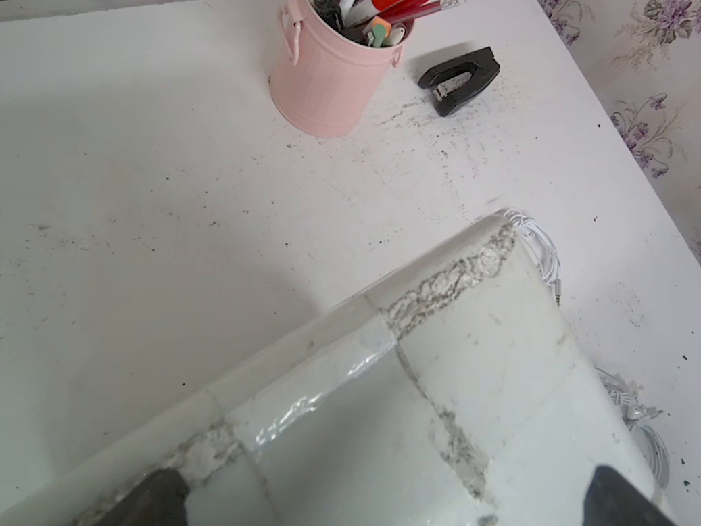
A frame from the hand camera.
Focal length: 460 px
To grasp the pink cup, the jaws have to slide left.
For pointing at the pink cup, the required shift in the wrist image is up.
The forward distance from the fingertips along the approach axis to the pink cup is thirty-one centimetres.
